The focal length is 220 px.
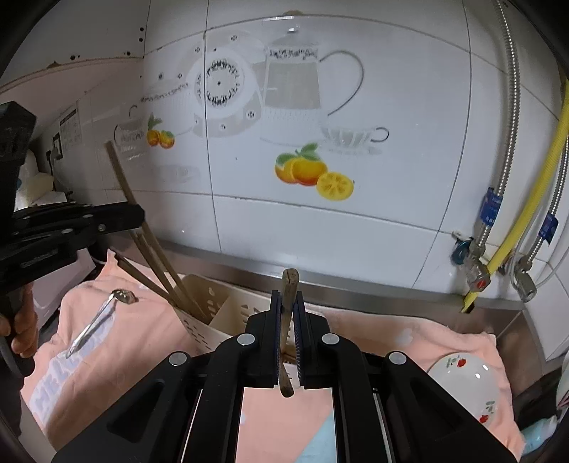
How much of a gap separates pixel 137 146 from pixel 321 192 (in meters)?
0.322

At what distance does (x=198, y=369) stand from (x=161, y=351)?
35.1cm

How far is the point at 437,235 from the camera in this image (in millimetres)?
249

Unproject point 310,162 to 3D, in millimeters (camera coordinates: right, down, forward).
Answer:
(32, -95, 249)

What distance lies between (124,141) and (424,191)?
1.605 feet

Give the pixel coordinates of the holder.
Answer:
(213, 306)

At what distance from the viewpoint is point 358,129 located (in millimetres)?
211

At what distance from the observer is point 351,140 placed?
0.724 ft

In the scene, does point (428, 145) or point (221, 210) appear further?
point (221, 210)

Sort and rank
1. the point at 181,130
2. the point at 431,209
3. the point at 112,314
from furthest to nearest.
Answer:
the point at 112,314 → the point at 181,130 → the point at 431,209

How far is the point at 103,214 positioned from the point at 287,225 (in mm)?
235

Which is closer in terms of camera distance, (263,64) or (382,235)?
(263,64)

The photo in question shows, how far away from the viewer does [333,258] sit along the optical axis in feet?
1.045

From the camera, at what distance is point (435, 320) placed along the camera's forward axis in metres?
0.296

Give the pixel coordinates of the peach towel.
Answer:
(142, 342)

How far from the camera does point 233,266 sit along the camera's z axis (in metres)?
0.352

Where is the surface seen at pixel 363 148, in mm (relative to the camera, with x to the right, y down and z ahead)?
(91, -107, 221)

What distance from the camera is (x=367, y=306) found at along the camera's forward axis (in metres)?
0.320

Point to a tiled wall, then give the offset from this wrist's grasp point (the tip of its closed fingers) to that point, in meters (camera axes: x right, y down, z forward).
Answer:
(320, 214), offset (0.047, -0.073, 0.156)

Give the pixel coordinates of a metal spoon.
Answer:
[96, 321]

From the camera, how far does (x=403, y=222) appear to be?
25.6 centimetres
